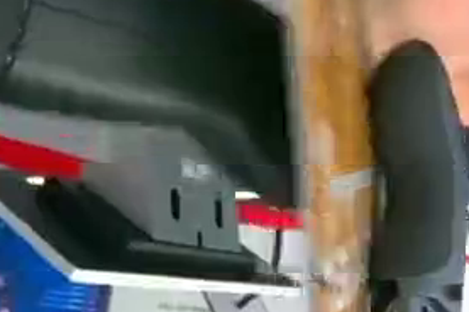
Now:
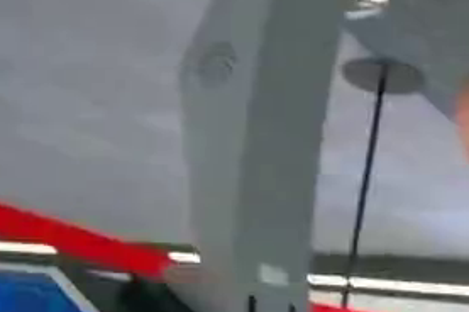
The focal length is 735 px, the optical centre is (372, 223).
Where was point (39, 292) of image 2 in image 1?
out of view
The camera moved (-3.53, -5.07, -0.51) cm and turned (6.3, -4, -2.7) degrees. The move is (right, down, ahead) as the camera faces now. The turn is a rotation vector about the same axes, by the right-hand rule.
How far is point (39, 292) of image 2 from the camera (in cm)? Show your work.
In image 1: out of view, so can't triangulate
Estimated depth ≈ 761.5 cm
